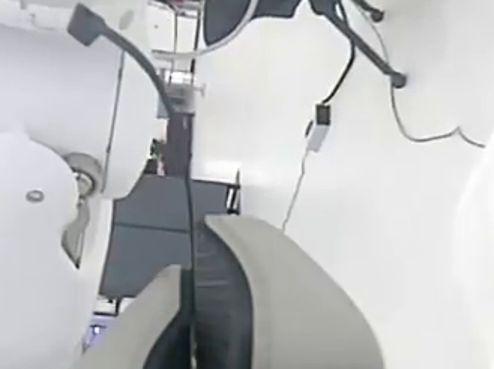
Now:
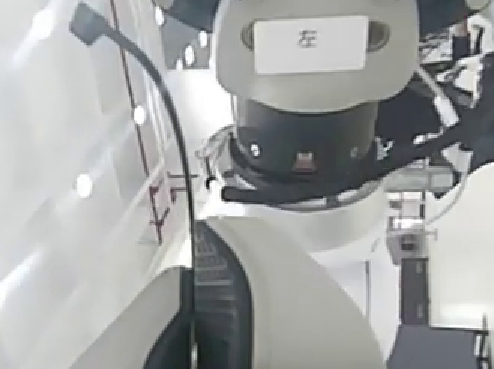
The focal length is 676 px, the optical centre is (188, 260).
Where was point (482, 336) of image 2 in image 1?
[234, 190]
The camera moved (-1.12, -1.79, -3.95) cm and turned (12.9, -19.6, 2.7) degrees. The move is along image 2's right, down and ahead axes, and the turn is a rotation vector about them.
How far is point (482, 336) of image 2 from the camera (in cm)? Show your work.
Same point in image 1: (234, 190)
Lens distortion: small
Corrected for the turn = (234, 190) rotated by (-12.9, 19.6, -2.7) degrees = (483, 337)
Parallax in x = 483 - 482 = 1 px, too small to triangulate
Depth ≈ 487.0 cm
